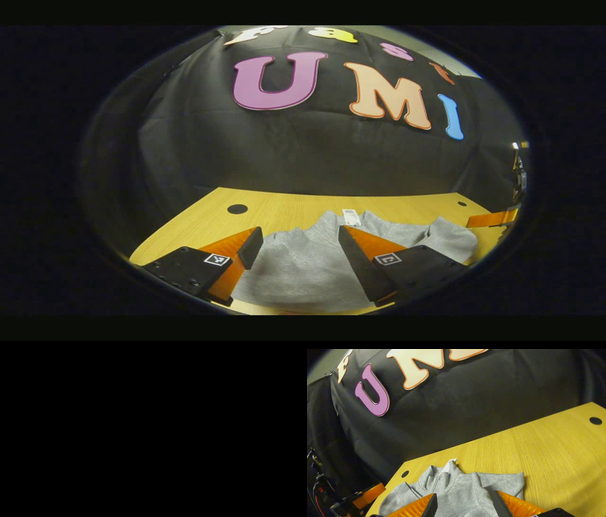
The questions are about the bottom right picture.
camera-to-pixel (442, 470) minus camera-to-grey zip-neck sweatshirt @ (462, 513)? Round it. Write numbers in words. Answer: twenty-two centimetres
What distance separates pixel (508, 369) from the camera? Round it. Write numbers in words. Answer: thirty-four centimetres
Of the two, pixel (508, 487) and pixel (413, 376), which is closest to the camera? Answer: pixel (508, 487)
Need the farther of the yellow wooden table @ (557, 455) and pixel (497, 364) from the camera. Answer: pixel (497, 364)
